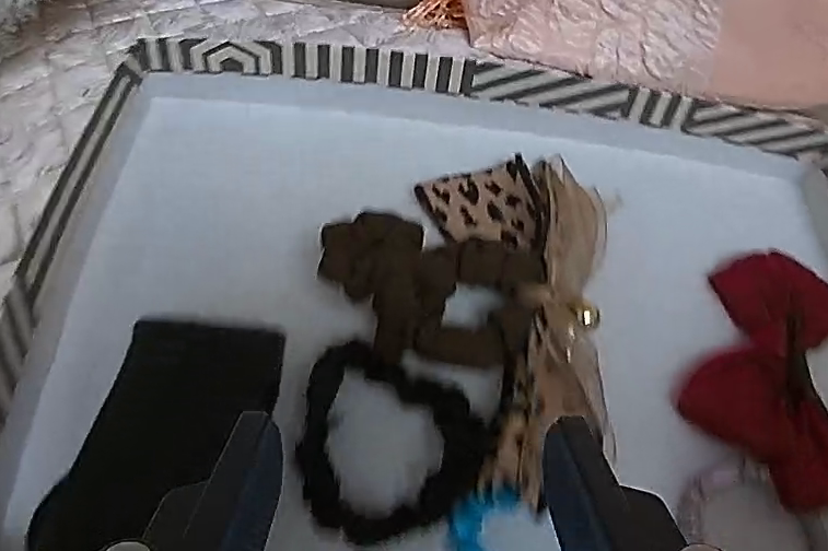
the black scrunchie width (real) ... 5.5 cm
